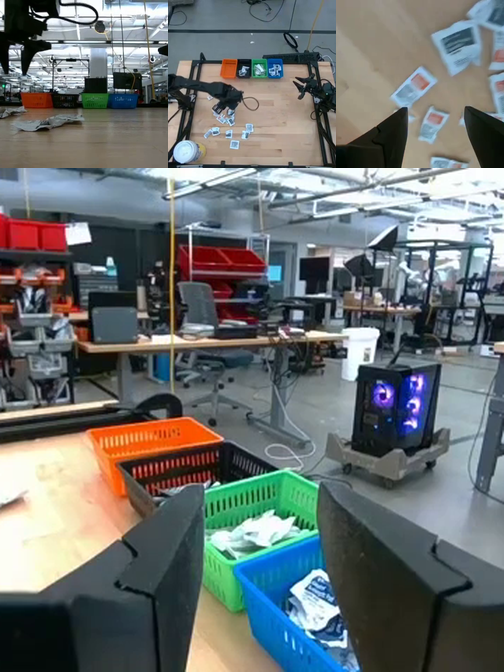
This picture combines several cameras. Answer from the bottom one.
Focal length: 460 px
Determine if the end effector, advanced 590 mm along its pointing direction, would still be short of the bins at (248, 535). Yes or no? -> no
